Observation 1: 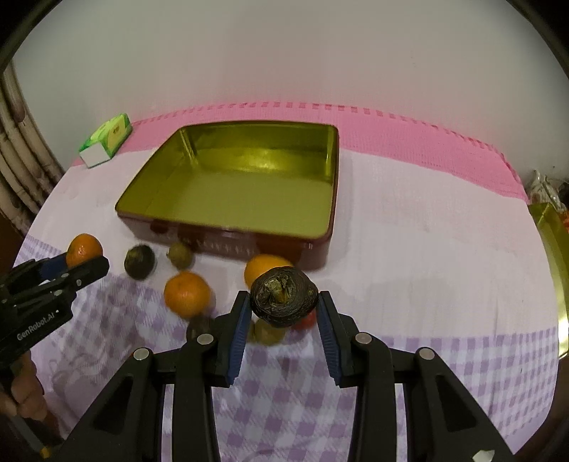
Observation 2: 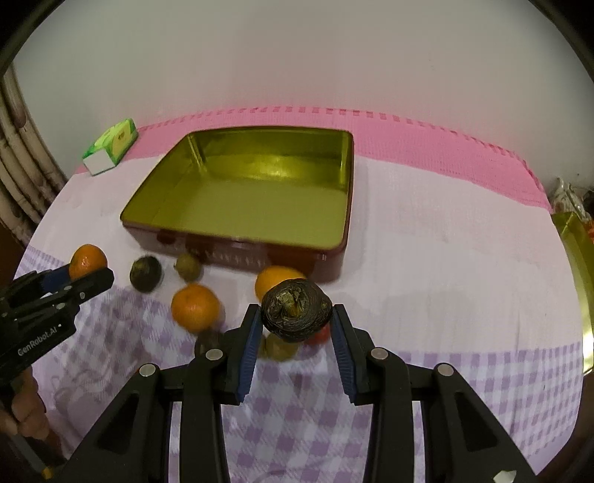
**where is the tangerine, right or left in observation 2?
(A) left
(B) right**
A

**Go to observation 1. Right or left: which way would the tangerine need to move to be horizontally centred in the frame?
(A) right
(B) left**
A

